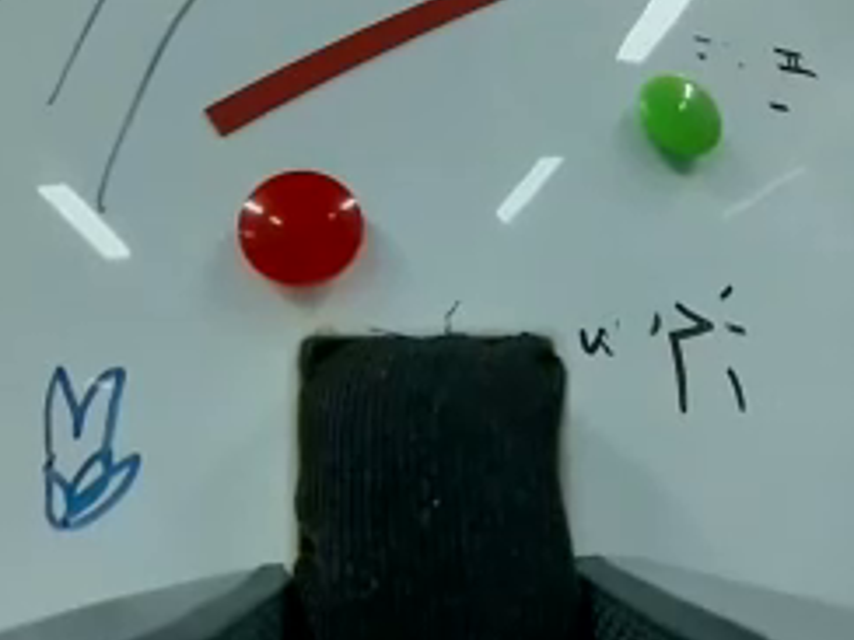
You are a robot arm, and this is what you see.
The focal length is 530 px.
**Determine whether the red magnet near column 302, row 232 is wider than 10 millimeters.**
Yep

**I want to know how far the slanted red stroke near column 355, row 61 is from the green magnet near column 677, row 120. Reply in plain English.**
It comes to 99 millimeters.

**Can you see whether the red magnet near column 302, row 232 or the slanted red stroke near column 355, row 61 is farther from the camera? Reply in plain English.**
It's the slanted red stroke.

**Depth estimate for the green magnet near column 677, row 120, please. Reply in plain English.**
149 millimeters.

